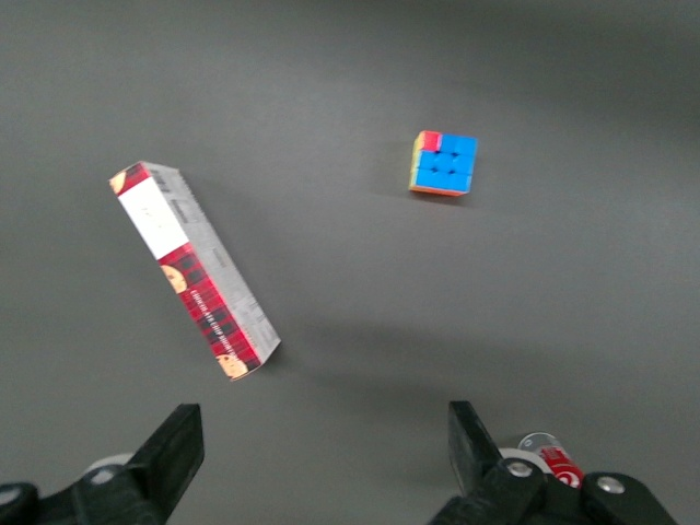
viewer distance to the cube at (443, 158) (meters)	0.428
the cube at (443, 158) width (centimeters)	6.1
